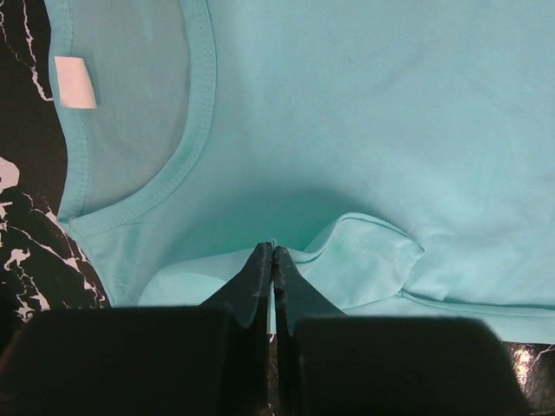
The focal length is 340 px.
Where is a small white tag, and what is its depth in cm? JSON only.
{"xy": [74, 81], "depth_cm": 17.6}
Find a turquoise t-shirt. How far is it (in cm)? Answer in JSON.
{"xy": [373, 134], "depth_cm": 21.1}
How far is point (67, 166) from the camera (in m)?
0.207
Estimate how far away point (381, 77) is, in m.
0.199
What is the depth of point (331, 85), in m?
0.199
